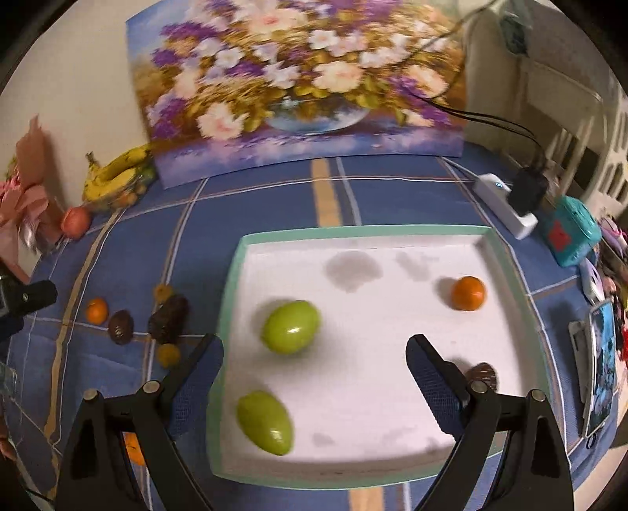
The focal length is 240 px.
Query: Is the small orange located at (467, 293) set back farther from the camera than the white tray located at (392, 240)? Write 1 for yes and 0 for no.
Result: 0
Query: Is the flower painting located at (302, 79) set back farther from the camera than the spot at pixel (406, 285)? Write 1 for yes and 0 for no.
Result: 1
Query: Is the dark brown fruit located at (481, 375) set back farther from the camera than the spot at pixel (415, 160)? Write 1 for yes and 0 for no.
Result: 0
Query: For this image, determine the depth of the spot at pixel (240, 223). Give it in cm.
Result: about 29.6 centimetres
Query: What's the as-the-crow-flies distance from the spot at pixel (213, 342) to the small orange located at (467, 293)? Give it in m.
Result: about 0.205 metres
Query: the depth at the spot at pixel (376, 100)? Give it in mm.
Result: about 308 millimetres
